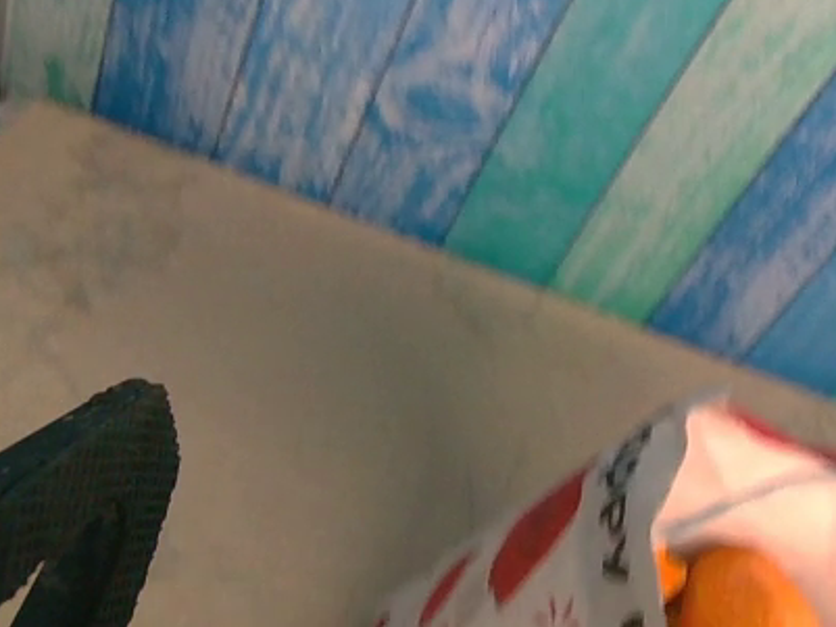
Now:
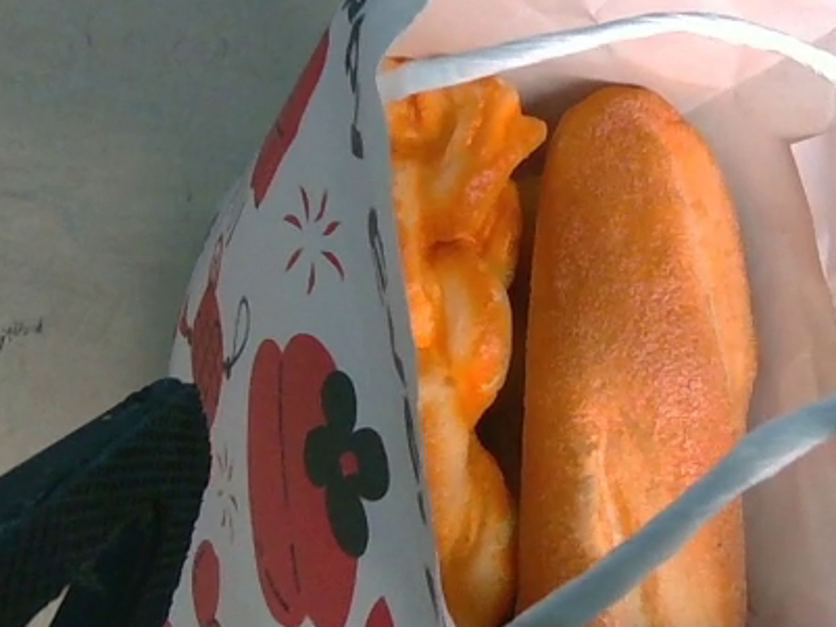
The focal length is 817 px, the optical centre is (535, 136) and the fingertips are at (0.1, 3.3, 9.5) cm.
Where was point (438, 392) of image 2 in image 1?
out of view
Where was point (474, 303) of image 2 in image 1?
out of view
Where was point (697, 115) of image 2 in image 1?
[800, 579]
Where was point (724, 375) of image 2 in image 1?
out of view
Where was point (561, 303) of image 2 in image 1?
out of view
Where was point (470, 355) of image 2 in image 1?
out of view
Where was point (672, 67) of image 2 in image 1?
[783, 540]
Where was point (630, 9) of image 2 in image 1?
[762, 495]
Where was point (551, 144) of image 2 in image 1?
[689, 588]
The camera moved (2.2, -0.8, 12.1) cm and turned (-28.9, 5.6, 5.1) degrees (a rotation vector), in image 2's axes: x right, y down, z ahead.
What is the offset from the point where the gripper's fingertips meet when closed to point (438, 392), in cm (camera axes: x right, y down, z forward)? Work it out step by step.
Same point in image 1: out of view, so can't triangulate
Depth ≈ 20.2 cm
Right of the camera = (x - centre x) × depth / focal length = (438 - 535) × 20.2 / 817 = -2.4 cm
Down from the camera = (y - centre y) × depth / focal length = (392 - 136) × 20.2 / 817 = 6.3 cm
Offset = (right, down, depth) - fingertips = (-2.4, 6.3, 20.2) - (0.1, 3.3, 9.5) = (-2.5, 3.0, 10.7) cm
If I closed now, would that point be between the fingertips? no
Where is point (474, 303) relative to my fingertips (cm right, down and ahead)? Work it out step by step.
Same point in image 1: out of view, so can't triangulate
Depth ≈ 21.4 cm
Right of the camera = (x - centre x) × depth / focal length = (474 - 535) × 21.4 / 817 = -1.6 cm
Down from the camera = (y - centre y) × depth / focal length = (303 - 136) × 21.4 / 817 = 4.4 cm
Offset = (right, down, depth) - fingertips = (-1.6, 4.4, 21.4) - (0.1, 3.3, 9.5) = (-1.7, 1.1, 11.9) cm
If I closed now, would that point be between the fingertips? no
